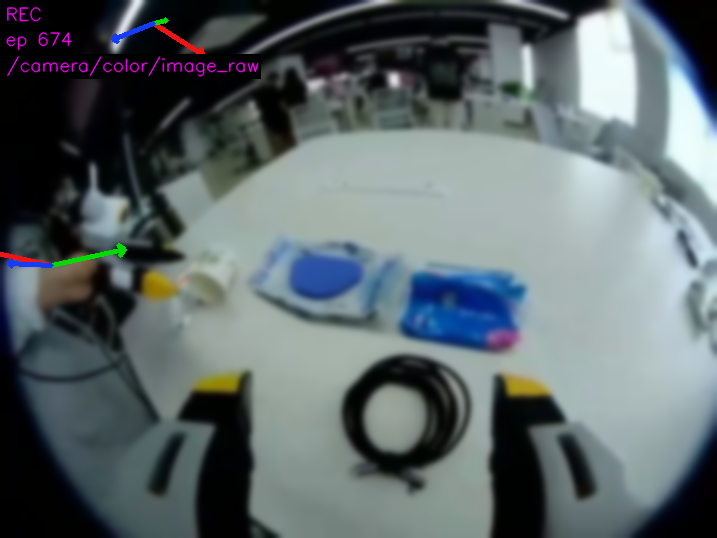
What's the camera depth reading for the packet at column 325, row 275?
31.7cm

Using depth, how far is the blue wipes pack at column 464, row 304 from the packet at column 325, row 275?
18.1cm

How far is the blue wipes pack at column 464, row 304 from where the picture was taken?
24.5cm

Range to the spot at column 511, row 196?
40.7cm

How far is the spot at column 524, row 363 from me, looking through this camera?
19.4cm

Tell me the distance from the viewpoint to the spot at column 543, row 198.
38.9cm

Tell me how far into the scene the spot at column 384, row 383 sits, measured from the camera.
21.2cm

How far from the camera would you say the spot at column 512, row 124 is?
285.5cm

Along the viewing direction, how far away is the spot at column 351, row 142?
83.5cm

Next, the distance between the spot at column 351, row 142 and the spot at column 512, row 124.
376.0cm

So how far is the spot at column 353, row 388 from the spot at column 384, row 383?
3.1cm

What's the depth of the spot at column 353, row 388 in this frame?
20.4cm

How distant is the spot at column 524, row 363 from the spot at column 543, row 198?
38.5cm

